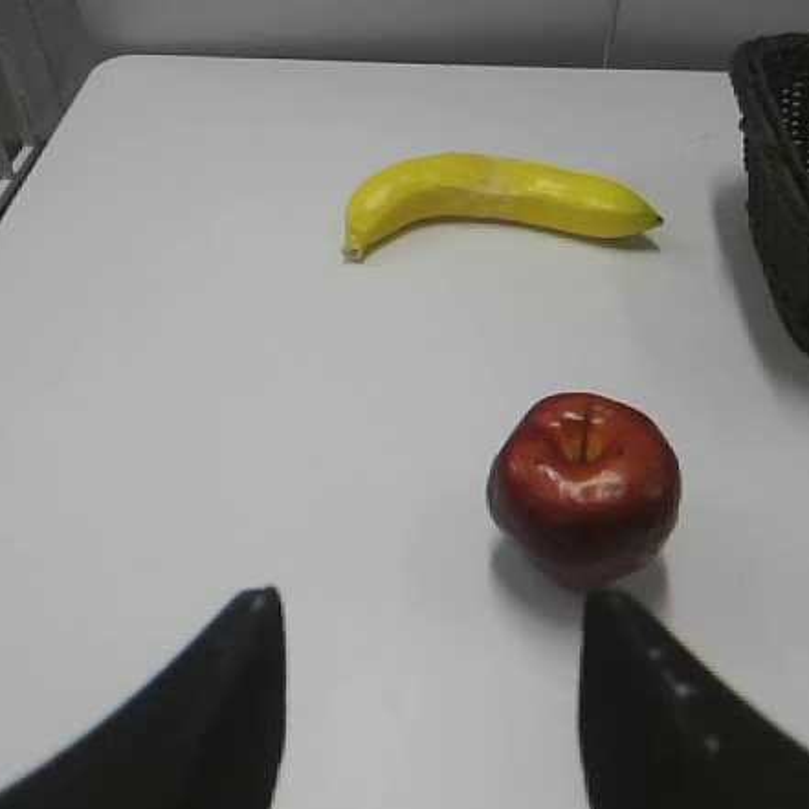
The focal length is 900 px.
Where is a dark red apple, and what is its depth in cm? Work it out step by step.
Pixel: (584, 483)
Edge pixels: (520, 420), (655, 554)
Size in the image = sqrt((655 - 520)^2 + (554 - 420)^2) = 190 px
Physical size ≈ 7.0 cm
Depth = focal length * physical size / size in the image = 900 * 7.0 / 190 = 33.2 cm
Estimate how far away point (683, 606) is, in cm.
36.5
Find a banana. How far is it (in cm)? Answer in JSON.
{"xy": [492, 199], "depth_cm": 50.6}
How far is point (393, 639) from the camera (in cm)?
35.8
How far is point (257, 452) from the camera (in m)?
0.417
